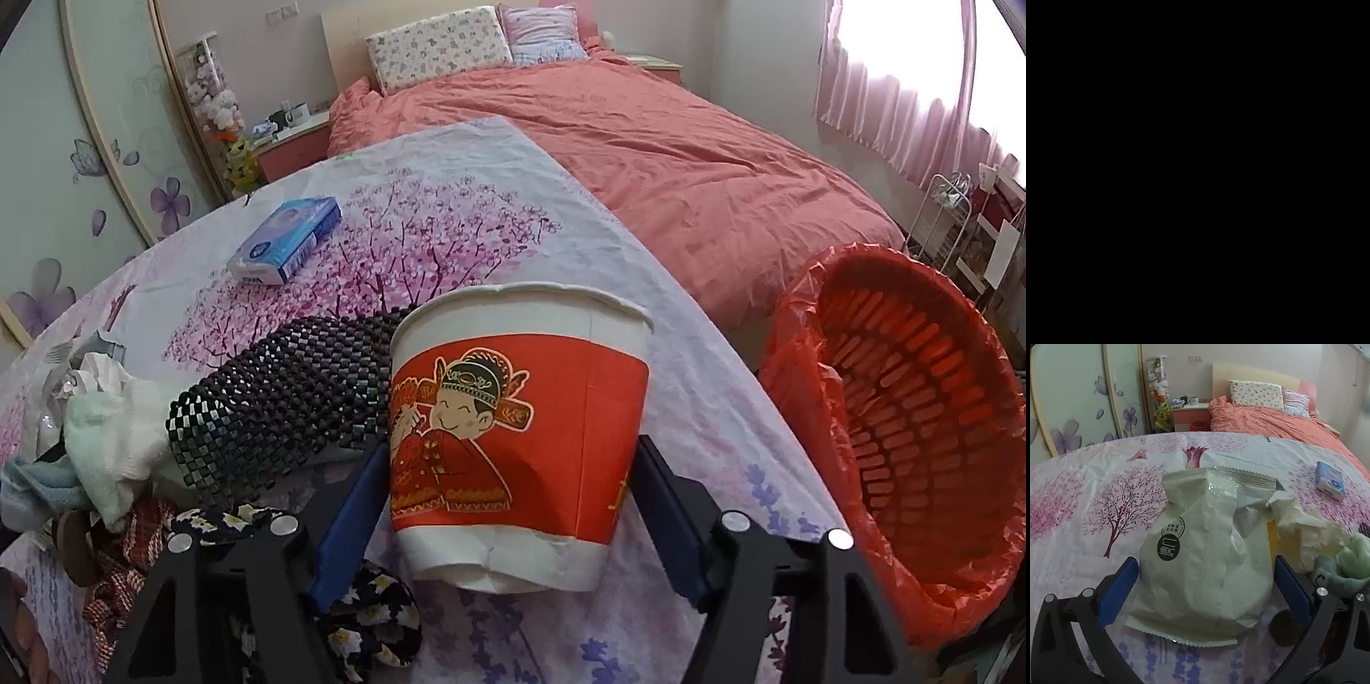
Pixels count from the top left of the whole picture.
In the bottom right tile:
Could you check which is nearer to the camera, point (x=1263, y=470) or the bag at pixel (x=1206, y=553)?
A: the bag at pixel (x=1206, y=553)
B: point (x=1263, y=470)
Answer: A: the bag at pixel (x=1206, y=553)
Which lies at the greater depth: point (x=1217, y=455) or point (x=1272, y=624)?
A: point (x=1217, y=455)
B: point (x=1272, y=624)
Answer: A: point (x=1217, y=455)
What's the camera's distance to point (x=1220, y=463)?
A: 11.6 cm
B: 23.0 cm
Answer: B: 23.0 cm
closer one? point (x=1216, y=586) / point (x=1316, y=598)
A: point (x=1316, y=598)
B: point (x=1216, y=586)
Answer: A: point (x=1316, y=598)
